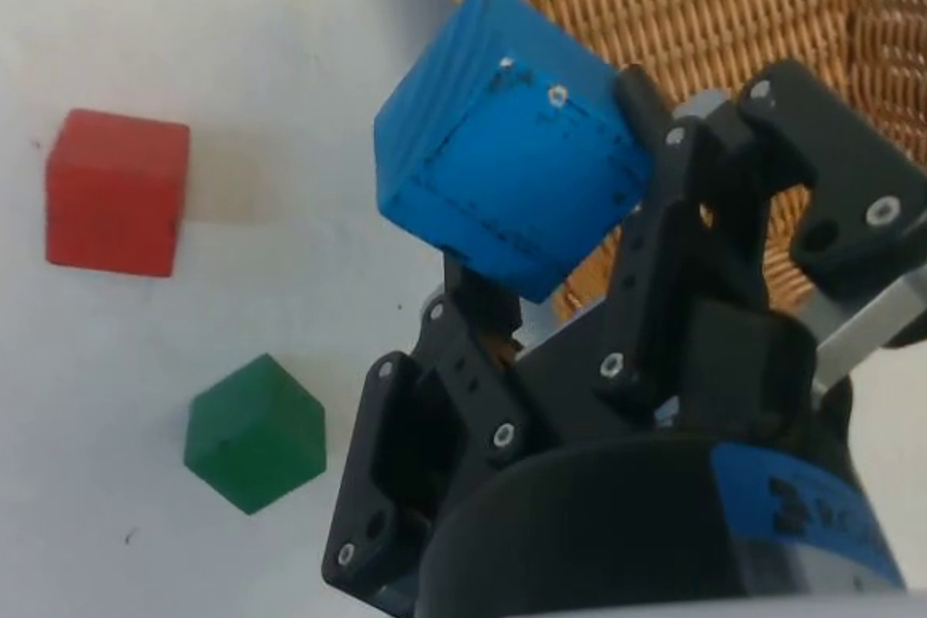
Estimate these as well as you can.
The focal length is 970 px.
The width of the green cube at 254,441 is 7.2 cm.
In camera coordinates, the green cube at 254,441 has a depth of 46.4 cm.
